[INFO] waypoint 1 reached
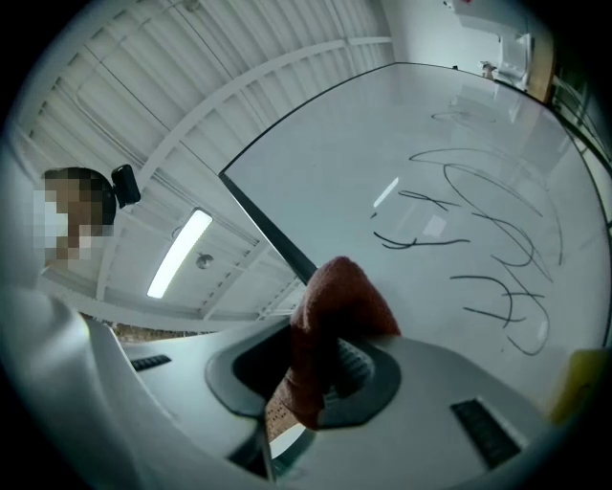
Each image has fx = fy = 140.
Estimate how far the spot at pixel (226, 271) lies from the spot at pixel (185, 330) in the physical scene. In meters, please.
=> 1.12
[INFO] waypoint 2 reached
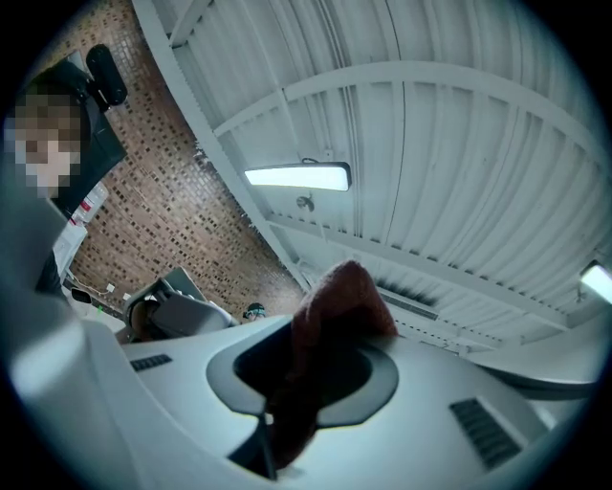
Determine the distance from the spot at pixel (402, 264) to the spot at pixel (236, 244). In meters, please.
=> 2.39
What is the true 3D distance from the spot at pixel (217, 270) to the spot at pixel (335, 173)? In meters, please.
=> 2.21
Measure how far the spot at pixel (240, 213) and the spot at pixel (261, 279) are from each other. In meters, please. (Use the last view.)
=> 1.51
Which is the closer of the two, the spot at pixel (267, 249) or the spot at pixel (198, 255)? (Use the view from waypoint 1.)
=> spot at pixel (198, 255)
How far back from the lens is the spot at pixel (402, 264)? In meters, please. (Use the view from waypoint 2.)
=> 1.44
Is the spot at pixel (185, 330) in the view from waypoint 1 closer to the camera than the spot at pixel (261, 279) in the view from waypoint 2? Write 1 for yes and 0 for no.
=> 1
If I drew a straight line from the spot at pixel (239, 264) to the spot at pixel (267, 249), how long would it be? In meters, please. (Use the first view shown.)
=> 0.54
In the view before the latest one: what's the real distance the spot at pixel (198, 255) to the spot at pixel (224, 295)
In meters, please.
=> 0.80
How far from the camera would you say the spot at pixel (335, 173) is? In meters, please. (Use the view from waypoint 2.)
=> 0.83
